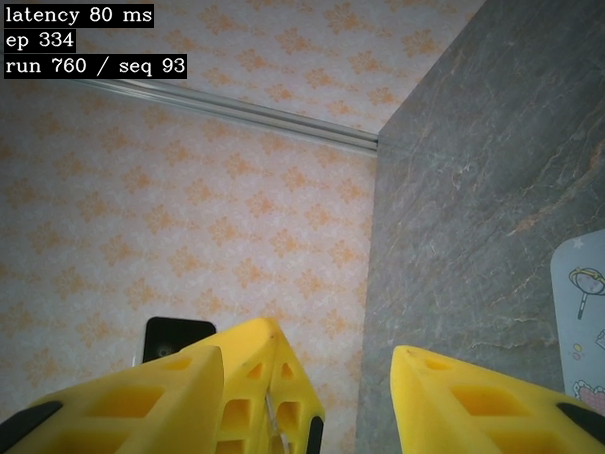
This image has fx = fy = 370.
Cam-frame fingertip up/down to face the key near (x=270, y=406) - Down.
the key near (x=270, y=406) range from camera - 0.12 m.
